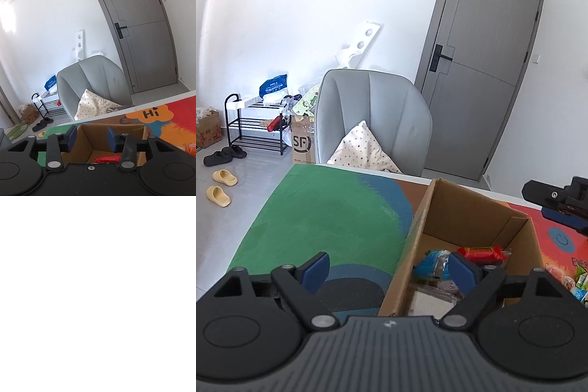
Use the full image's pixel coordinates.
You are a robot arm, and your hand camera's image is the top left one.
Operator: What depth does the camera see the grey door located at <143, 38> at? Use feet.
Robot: 5.1 feet
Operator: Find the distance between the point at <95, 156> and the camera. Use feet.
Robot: 1.0 feet
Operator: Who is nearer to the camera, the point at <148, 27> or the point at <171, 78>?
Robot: the point at <148, 27>
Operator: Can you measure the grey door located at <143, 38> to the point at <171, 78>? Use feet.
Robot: 2.6 feet
